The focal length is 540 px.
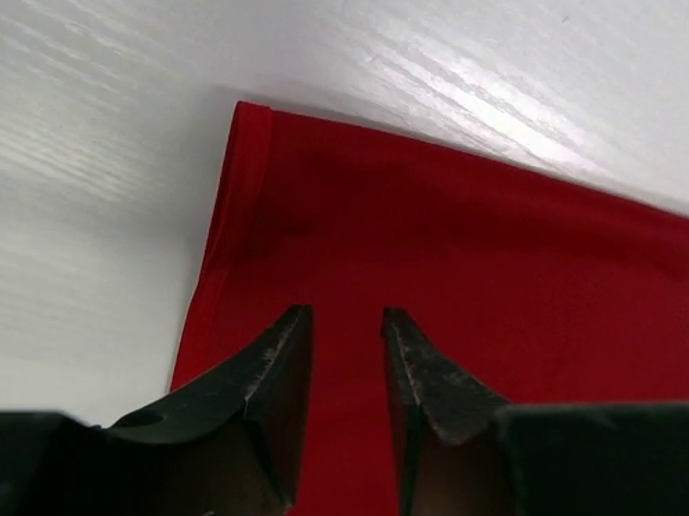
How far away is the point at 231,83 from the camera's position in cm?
14.2

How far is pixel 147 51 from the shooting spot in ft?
0.441

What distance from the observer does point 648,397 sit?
23.4 centimetres

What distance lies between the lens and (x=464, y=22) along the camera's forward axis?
145 mm

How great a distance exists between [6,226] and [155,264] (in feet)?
0.128

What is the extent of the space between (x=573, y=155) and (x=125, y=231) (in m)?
0.139

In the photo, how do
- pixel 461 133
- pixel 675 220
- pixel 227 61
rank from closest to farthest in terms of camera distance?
pixel 227 61 → pixel 461 133 → pixel 675 220

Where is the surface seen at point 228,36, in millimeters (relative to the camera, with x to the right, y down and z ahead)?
(-29, -55, 136)

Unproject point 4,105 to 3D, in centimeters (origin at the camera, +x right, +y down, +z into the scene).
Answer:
(-8.3, -3.7, 13.4)

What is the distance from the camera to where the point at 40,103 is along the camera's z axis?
0.135 metres

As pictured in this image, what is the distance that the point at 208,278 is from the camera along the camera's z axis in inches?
6.52

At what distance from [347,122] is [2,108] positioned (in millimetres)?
86

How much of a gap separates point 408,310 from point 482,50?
8.6 centimetres

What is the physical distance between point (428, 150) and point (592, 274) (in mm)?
84

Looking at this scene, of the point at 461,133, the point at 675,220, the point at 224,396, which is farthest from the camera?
the point at 675,220

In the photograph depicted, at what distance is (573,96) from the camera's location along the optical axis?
161 mm

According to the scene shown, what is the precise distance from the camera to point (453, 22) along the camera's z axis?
14.5cm

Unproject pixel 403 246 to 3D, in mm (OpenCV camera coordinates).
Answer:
(19, -4, 174)

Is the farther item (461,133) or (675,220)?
(675,220)

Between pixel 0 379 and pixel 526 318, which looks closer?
pixel 0 379

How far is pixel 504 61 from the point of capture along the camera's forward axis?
0.152m

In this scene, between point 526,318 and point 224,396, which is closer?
point 224,396

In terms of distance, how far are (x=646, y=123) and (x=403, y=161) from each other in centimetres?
8.3
